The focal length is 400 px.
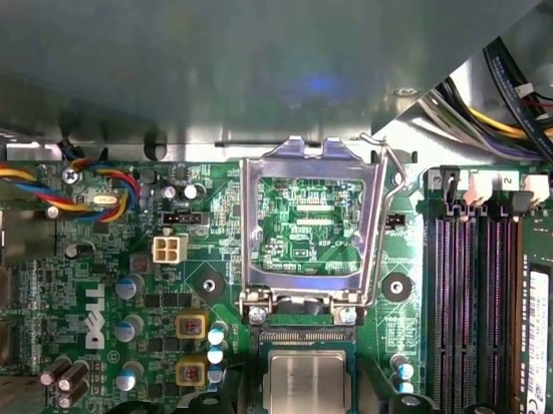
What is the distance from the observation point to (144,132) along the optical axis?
0.145 m

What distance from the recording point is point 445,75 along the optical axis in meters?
0.080

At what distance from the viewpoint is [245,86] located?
9.0 cm

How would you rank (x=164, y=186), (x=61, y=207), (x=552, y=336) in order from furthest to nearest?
(x=164, y=186), (x=552, y=336), (x=61, y=207)

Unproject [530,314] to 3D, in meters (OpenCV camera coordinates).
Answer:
(0.092, 0.039, 0.141)

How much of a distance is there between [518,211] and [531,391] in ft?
0.214

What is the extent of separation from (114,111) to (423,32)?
8.7 cm

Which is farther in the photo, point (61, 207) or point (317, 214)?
point (317, 214)

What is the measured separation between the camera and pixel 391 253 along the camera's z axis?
15.9 centimetres

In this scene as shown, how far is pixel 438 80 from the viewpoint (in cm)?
8.3

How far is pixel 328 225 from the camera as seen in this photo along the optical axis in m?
0.160

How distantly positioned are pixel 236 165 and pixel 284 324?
0.067m

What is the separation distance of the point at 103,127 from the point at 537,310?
16.4 cm

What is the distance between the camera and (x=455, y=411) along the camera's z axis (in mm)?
155

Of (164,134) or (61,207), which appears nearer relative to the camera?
(61,207)

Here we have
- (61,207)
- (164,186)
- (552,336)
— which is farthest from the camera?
(164,186)

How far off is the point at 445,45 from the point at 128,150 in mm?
136

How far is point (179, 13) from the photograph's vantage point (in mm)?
57

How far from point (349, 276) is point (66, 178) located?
11.9cm

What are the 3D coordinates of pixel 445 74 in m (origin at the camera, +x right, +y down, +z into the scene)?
(0.034, -0.027, 0.080)

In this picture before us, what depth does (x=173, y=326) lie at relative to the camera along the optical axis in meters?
0.160

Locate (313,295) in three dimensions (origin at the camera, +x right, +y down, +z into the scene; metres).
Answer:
(0.014, 0.034, 0.154)

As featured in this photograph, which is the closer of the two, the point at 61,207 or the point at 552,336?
the point at 61,207
